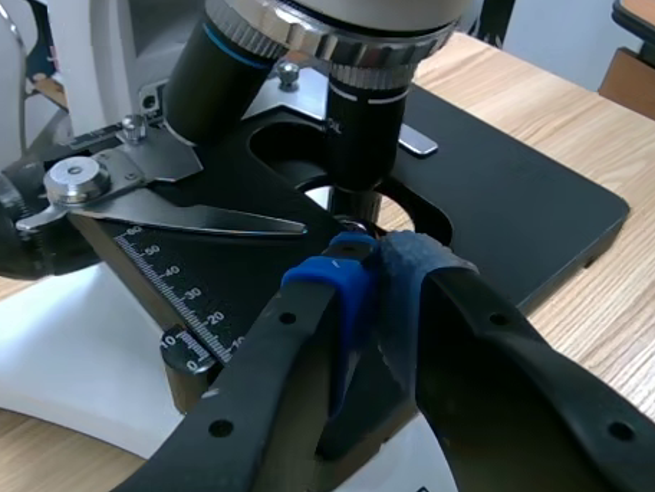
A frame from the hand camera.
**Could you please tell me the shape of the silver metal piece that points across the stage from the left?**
It is long and curved, narrowing to a point.

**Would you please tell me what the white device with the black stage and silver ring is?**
It is a microscope.

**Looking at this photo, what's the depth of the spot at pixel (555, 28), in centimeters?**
161.4 cm.

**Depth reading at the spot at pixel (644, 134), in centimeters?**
58.2 cm.

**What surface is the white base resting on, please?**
A light wood-grain tabletop

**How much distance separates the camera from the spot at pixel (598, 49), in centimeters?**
162.5 cm.

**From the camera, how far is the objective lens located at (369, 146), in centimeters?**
16.5 cm.

